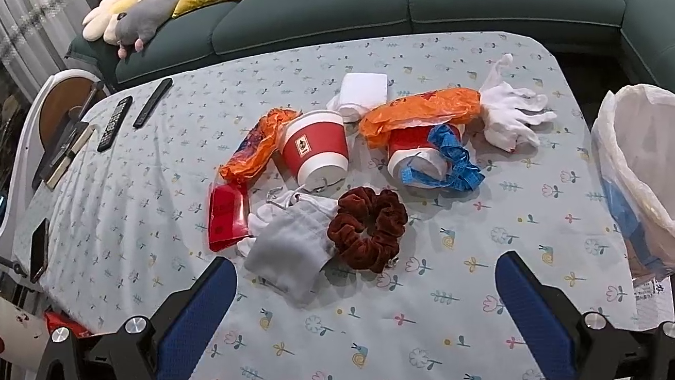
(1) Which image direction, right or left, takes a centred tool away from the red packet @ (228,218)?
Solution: Right
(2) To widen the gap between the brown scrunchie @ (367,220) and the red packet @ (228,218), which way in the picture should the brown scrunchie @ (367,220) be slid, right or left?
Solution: Right
